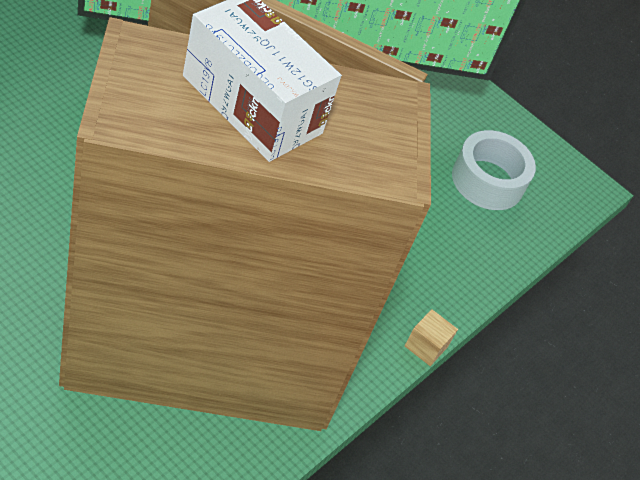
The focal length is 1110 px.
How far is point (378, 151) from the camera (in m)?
0.988
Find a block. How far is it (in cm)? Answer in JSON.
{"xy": [431, 337], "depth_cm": 133.6}
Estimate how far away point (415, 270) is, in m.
1.447
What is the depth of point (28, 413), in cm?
120.5
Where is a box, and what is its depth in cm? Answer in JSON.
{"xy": [260, 75], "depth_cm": 90.7}
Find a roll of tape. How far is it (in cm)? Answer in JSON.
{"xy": [486, 184], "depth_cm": 150.9}
